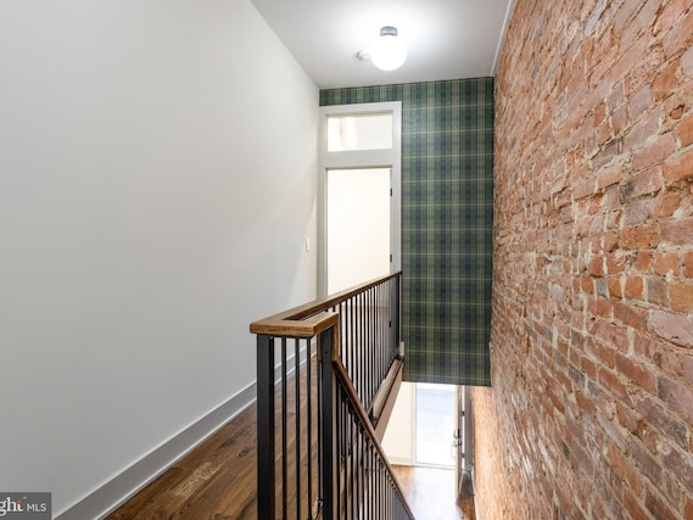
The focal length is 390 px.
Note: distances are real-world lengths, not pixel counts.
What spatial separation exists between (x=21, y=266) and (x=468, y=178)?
393 centimetres

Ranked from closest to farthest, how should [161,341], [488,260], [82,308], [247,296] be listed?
[82,308] < [161,341] < [247,296] < [488,260]

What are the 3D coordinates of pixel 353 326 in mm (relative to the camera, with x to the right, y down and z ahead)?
(47, 405, 2338)

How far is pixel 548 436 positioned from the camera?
1.77m

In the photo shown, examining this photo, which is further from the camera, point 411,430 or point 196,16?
point 411,430

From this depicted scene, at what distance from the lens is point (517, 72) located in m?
2.72

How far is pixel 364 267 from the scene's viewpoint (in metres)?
6.35

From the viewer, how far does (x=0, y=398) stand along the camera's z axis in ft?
4.10

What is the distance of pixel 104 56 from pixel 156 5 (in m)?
0.51

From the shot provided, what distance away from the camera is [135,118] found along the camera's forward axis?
1.79 metres

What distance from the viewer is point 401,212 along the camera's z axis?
446 cm

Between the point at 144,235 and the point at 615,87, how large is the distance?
1.93 m

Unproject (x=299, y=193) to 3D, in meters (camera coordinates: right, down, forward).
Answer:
(-0.47, -0.68, 3.91)

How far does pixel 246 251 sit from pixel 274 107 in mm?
1336

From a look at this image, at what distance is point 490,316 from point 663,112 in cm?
355

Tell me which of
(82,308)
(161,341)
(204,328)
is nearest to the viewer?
(82,308)

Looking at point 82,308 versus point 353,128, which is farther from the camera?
point 353,128

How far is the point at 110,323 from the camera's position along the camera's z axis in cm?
166

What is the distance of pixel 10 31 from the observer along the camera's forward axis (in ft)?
4.22

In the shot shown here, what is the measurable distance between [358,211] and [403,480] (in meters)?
4.76

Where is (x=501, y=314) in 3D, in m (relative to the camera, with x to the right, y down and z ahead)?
(1.41, 0.50, 3.46)

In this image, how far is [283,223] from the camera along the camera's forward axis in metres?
3.50
